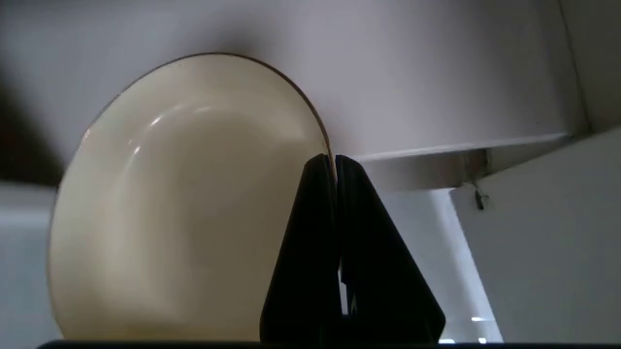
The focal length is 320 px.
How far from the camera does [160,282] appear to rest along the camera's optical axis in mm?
166

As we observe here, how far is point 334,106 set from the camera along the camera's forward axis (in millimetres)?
251

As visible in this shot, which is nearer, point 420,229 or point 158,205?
point 158,205

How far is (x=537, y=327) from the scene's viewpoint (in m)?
0.358

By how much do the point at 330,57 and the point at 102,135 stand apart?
0.169 meters

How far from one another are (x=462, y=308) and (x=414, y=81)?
0.514 metres

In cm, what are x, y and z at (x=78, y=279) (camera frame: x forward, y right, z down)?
(15.3, -11.2, 5.1)

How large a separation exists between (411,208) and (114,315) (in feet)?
1.878

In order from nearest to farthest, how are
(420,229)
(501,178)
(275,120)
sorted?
(275,120), (501,178), (420,229)

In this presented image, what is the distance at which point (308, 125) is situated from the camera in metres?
0.146

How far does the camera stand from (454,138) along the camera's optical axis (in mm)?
242

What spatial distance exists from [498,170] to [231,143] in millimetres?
313

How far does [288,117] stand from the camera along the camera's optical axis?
157 mm

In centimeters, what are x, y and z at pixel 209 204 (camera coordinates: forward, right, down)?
(17.1, -5.4, 1.6)

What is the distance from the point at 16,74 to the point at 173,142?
21.6 centimetres

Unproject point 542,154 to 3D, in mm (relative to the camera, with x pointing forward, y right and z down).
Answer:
(269, 200, -17)

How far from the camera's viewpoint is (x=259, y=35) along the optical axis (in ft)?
0.842

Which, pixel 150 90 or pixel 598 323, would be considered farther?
pixel 598 323

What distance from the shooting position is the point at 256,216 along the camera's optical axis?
16.4 centimetres

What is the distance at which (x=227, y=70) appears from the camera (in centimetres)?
15.6

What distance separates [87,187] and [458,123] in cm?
24.6

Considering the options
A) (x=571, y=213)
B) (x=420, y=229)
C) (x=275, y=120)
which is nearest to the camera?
(x=275, y=120)

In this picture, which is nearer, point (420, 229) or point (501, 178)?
point (501, 178)
